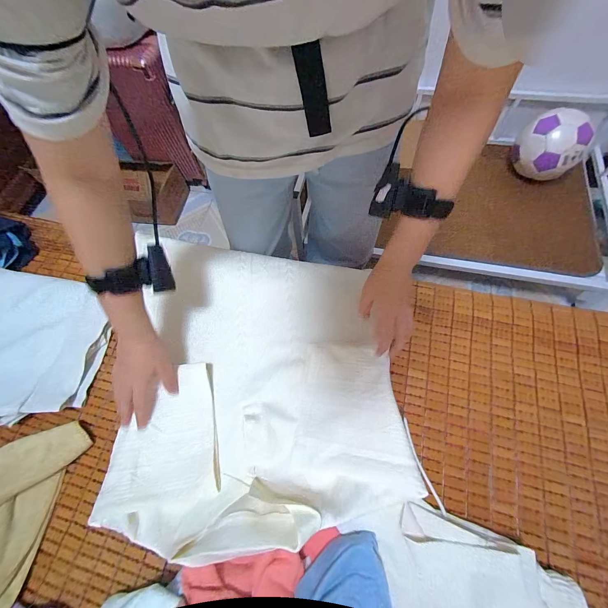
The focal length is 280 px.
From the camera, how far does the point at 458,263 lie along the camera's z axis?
1136 millimetres

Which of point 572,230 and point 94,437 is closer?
point 94,437

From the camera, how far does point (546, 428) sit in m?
0.418

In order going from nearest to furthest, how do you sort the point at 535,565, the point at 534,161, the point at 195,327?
the point at 535,565 < the point at 195,327 < the point at 534,161

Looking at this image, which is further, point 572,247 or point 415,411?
point 572,247

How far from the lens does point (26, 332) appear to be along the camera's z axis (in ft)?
1.686

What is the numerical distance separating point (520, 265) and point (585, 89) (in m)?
0.787

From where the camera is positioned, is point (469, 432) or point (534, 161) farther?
point (534, 161)

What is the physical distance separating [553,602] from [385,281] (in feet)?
1.363

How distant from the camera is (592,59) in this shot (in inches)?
43.97

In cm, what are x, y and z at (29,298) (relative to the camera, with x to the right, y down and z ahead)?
(-52.9, -1.0, 54.2)

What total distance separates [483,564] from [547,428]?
0.692 ft

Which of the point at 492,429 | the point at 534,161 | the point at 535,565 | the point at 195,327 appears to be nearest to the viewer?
the point at 535,565

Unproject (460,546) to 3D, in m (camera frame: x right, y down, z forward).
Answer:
(0.191, 0.295, 0.343)

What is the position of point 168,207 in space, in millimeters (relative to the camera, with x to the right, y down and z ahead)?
(-597, -422, 1236)

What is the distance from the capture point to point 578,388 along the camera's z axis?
0.439 meters

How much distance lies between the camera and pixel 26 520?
1.353ft

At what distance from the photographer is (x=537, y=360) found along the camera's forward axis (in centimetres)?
45.6

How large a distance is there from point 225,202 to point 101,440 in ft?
1.478

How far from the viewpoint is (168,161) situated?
45.69 inches

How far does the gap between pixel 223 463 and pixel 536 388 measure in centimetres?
49.5

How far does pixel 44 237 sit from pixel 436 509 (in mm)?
922

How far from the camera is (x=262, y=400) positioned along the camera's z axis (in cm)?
44.3
